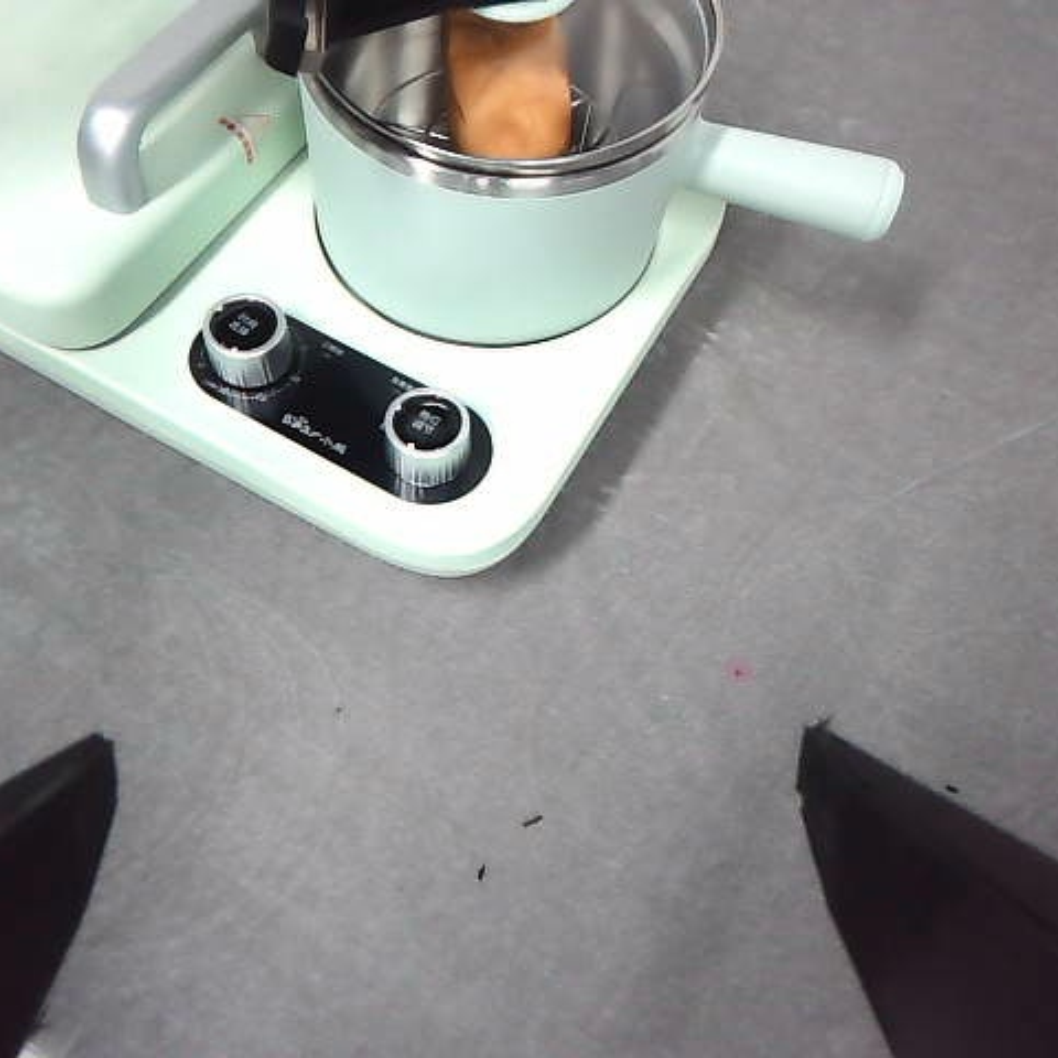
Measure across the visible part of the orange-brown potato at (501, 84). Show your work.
Physical size ≈ 4.6 cm
Opposite edges: (450, 84), (569, 84)
Size in the image = 569 - 450 = 119 px
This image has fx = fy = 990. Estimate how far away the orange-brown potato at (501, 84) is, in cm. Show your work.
Distance = focal length × physical size / size in the image = 990 × 4.6 / 119 = 38.3 cm
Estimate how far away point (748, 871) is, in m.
0.373
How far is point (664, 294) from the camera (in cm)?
43.4
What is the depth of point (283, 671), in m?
0.404
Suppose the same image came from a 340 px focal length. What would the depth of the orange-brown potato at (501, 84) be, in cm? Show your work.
Distance = focal length × physical size / size in the image = 340 × 4.6 / 119 = 13.1 cm
